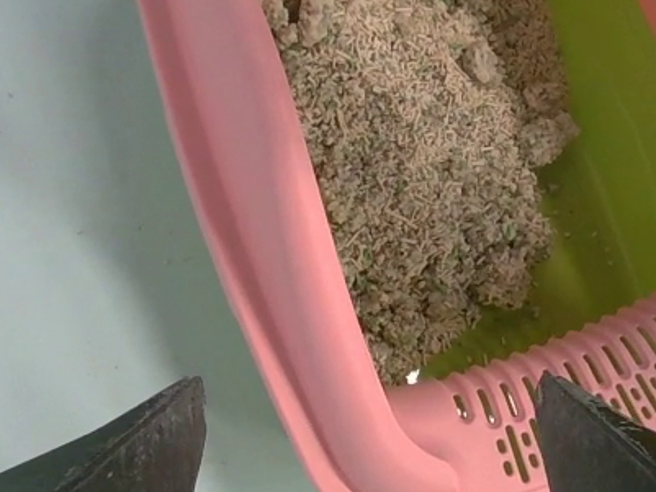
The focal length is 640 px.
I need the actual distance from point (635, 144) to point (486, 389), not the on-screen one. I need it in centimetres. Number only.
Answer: 20.9
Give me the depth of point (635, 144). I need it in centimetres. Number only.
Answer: 39.4
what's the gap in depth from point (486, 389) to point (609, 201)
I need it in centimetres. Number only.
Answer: 13.0
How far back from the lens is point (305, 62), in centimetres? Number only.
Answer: 34.7
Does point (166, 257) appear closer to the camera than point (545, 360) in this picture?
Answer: no
